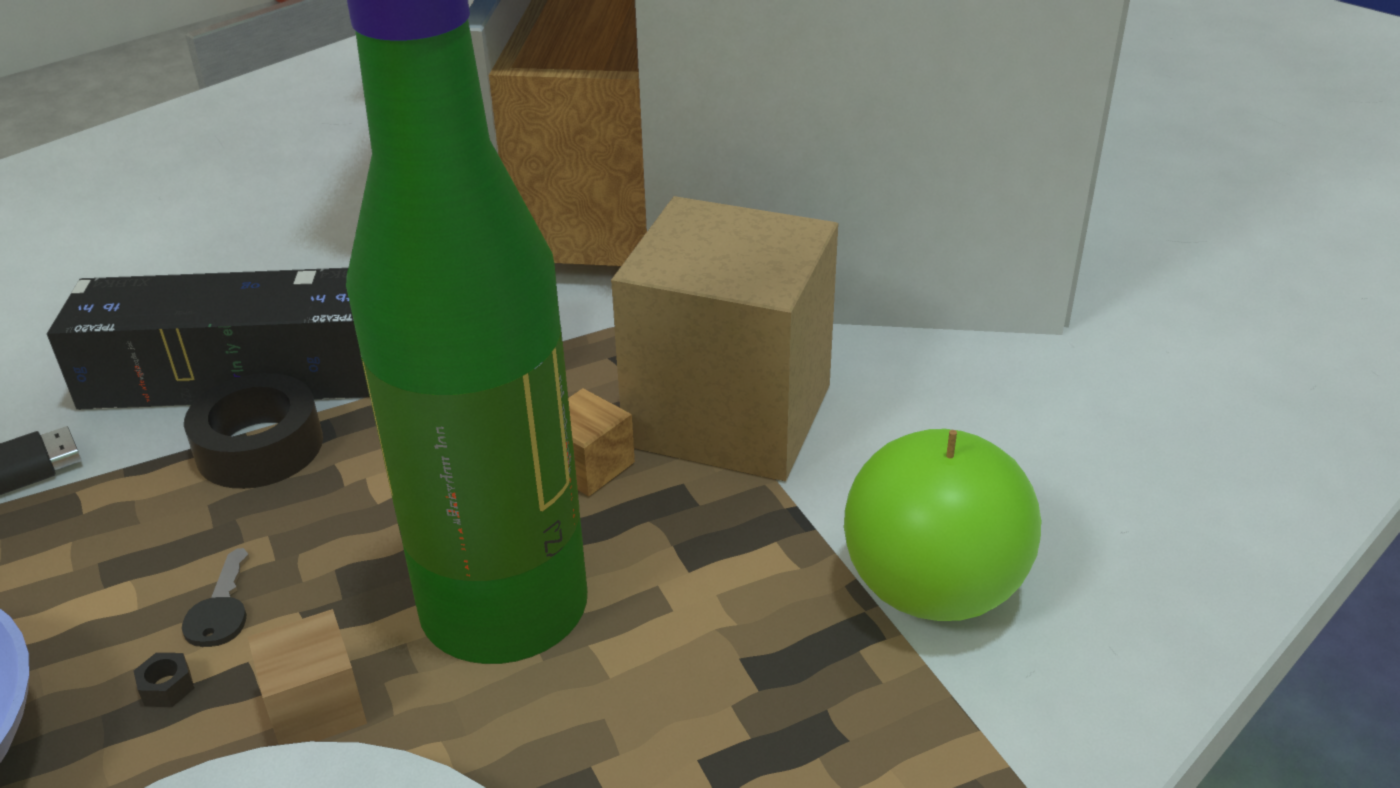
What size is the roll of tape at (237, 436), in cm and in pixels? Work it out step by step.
Physical span: about 4.8 cm
Endpoints: (192, 451), (316, 410)
Span in the image = sqrt((316 - 192)^2 + (451 - 410)^2) = 131 px
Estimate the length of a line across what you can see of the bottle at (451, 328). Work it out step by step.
Physical span: about 5.8 cm
Endpoints: (358, 339), (559, 317)
Span in the image = sqrt((559 - 358)^2 + (339 - 317)^2) = 202 px
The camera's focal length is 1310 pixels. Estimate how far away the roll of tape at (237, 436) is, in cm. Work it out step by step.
Distance from the camera = focal length * physical span / span in the image = 1310 * 4.8 / 131 = 48.0 cm
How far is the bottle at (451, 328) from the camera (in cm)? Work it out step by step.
Distance from the camera = focal length * physical span / span in the image = 1310 * 5.8 / 202 = 37.6 cm
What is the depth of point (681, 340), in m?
0.487
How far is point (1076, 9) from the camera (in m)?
0.498
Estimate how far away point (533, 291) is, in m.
0.369
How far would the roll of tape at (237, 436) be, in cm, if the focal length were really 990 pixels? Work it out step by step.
Distance from the camera = focal length * physical span / span in the image = 990 * 4.8 / 131 = 36.3 cm
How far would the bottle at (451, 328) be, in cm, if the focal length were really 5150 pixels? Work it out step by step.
Distance from the camera = focal length * physical span / span in the image = 5150 * 5.8 / 202 = 147.9 cm
